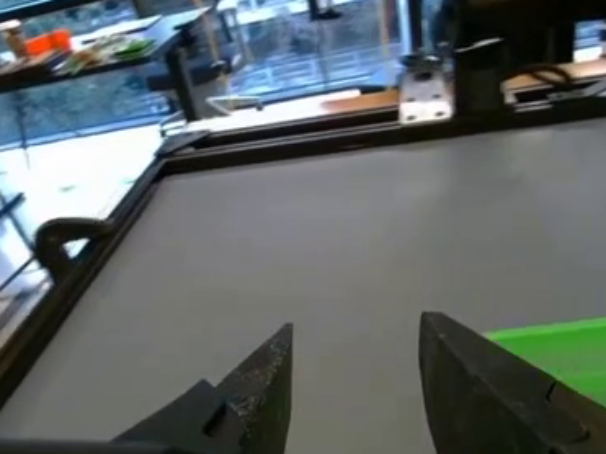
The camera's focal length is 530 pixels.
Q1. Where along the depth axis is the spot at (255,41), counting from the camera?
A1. 3202 mm

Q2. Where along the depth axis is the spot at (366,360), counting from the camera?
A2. 323 mm

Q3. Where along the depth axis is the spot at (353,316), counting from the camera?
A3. 358 mm

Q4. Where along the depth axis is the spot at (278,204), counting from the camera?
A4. 512 mm

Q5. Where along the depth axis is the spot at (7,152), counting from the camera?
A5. 3432 mm

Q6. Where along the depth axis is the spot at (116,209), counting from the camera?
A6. 541 mm

